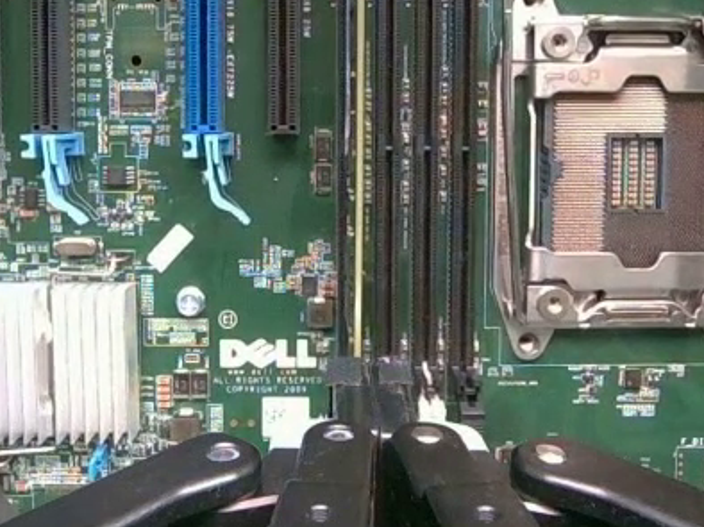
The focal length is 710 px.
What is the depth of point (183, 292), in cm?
19.2
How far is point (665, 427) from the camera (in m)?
0.197
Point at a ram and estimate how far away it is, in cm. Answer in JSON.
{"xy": [361, 117], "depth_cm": 18.8}
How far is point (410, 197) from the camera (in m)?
0.191
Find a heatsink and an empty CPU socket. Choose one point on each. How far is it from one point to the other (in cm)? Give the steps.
Heatsink: at (49, 358), depth ≈ 18.7 cm
Empty CPU socket: at (633, 170), depth ≈ 19.1 cm
Difference in the image plane ≈ 16.6 cm
Depth difference = 19.1 − 18.7 = 0.4 cm
Distance = √(difference in the image plane² + depth difference²) = √(16.6² + 0.4²) = 16.6 cm
